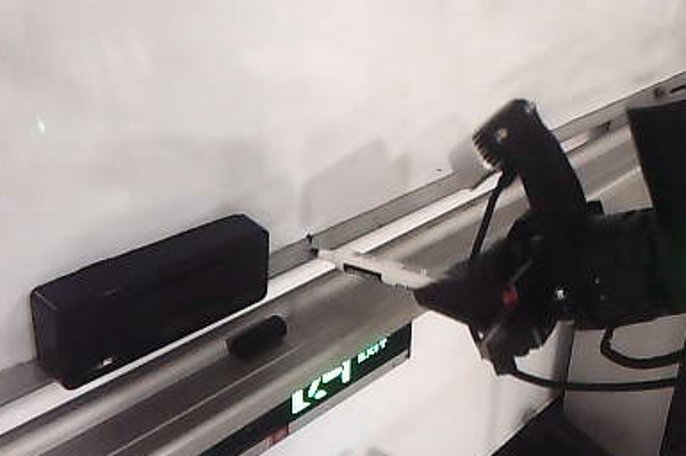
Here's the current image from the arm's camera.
If the hand sits mid-frame, which side of it, right or left, has less room to spare because of the black eraser block at 123,307? left
Which half of the photo, left or right, would you crop off to get rid of the part of the whiteboard at 127,36? left
